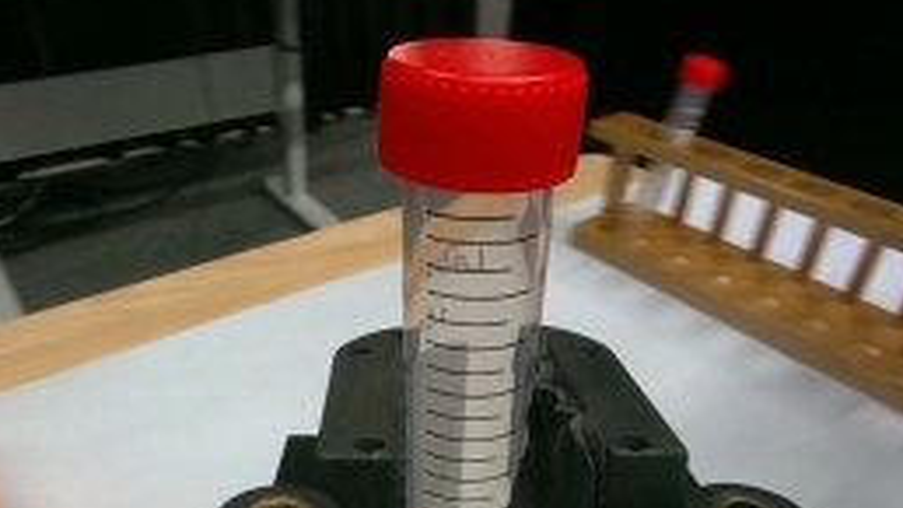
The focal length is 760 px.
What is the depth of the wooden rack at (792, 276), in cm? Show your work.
Real size ≈ 9.1 cm
Edge pixels: (770, 343), (825, 180)
Size in pixels = √((825 - 770)² + (343 - 180)²) = 172 px
Depth = focal length × real size / size in pixels = 760 × 9.1 / 172 = 40.2 cm
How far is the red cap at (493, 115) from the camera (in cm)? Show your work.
Real size ≈ 1.7 cm
Edge pixels: (379, 115), (582, 115)
Size in pixels = 582 - 379 = 203 px
Depth = focal length × real size / size in pixels = 760 × 1.7 / 203 = 6.4 cm
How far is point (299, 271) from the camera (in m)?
0.519
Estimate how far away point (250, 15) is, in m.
1.979
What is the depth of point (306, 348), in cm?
41.2
